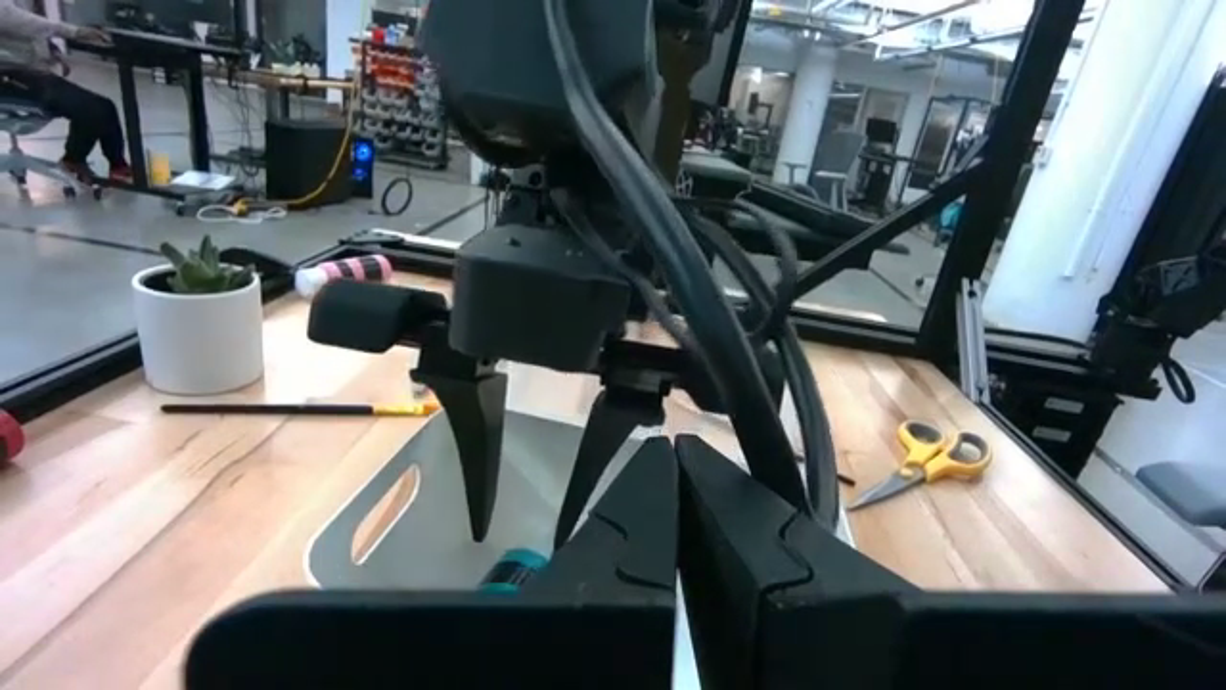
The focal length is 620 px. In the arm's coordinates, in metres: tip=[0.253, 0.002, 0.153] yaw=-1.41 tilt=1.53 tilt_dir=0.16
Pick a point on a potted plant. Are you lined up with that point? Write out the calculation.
Potted plant: pixel (198, 294)
Where the gripper would land if lowered straight down: below the picture
Error right in the picture ≈ -0.286 m
Error up in the picture ≈ 0.308 m
Picture right, in the arm's axes = (cos(yaw), sin(yaw)) = (cos(-1.41), sin(-1.41)) = (0.160, -0.987)
Picture up, in the arm's axes = (-sin(yaw), cos(yaw)) = (0.987, 0.160)
Move = error right * picture right + error up * picture up = -0.286 * (0.160, -0.987) + 0.308 * (0.987, 0.160) = (0.258, 0.332) m
Goal = tip + move = (0.253, 0.002) + (0.258, 0.332) = (0.511, 0.334) m
Length of the move = sqrt(0.258^2 + 0.332^2) = 0.420 m
Lined up (within 0.02 m)? 0.420 >= 0.02, so no
